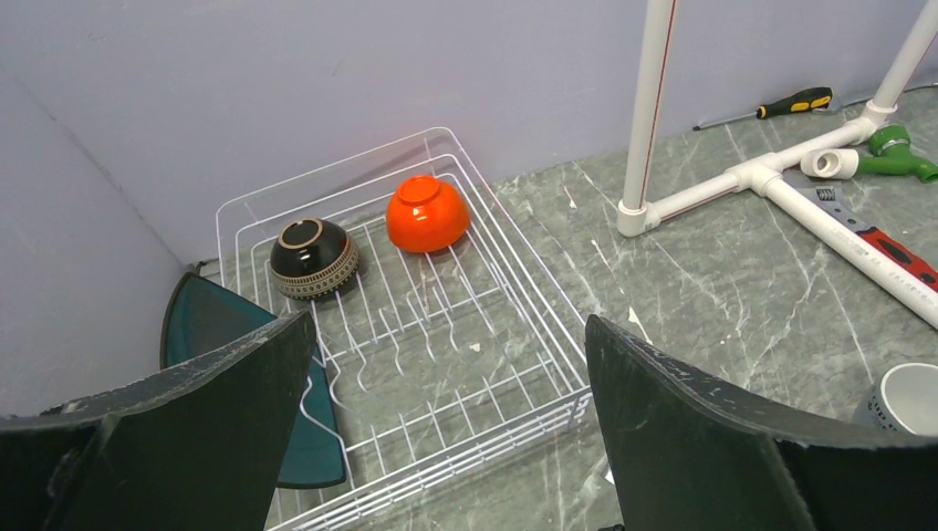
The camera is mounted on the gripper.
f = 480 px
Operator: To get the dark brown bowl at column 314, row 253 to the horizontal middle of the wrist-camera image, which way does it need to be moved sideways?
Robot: right
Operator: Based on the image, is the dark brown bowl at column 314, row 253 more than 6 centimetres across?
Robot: yes
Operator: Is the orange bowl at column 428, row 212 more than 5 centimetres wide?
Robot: yes
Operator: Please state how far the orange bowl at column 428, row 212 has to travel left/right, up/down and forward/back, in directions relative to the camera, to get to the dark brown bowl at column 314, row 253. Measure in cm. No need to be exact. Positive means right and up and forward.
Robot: [-13, -5, -2]
